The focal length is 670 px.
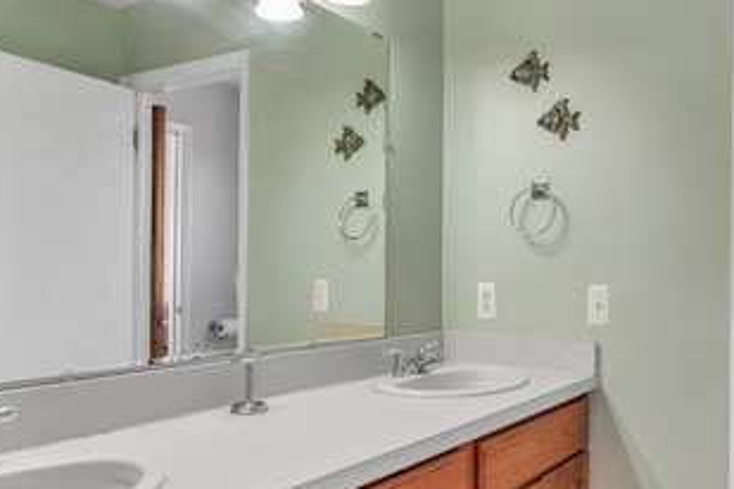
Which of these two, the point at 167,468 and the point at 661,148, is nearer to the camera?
the point at 167,468

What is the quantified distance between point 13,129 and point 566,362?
148 centimetres

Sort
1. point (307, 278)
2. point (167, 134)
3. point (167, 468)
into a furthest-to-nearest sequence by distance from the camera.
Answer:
point (307, 278)
point (167, 134)
point (167, 468)

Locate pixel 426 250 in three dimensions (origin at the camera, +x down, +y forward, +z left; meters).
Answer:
(0.02, 2.25, -0.21)

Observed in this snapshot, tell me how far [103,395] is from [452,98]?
56.4 inches

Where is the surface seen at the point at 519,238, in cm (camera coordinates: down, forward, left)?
(-2, 211, -50)

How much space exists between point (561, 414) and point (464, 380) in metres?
0.36

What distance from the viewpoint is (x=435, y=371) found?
2031 millimetres

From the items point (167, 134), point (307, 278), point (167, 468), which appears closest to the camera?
point (167, 468)

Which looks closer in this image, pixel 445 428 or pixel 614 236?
pixel 445 428

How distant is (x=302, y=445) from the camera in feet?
4.17

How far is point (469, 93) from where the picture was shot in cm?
227

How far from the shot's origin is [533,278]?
2076 mm

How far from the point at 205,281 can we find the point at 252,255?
164mm

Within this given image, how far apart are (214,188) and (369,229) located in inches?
20.1

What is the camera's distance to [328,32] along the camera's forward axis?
1986 mm

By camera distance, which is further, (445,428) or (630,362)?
(630,362)

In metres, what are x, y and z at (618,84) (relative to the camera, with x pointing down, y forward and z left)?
(-0.48, 1.91, -0.76)

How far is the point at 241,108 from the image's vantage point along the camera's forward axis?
1.78 meters

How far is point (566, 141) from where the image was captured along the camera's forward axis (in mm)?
2014

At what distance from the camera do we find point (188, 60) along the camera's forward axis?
5.48 feet

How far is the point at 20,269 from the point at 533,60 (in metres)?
1.48

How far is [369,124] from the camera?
6.91 feet
